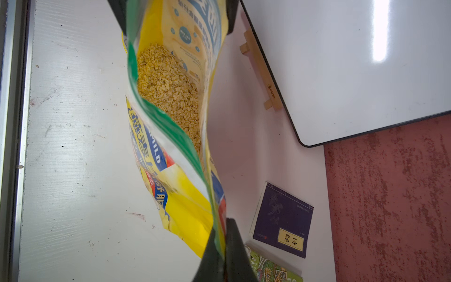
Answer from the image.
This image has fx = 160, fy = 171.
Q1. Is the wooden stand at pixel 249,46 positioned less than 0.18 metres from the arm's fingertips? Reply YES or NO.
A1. NO

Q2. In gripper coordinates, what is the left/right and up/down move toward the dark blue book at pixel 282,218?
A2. right 0.156 metres, down 0.279 metres

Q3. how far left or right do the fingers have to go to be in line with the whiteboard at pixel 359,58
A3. right 0.257 metres

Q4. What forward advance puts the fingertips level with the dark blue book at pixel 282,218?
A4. 0.225 metres

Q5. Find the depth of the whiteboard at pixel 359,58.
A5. 0.301 metres

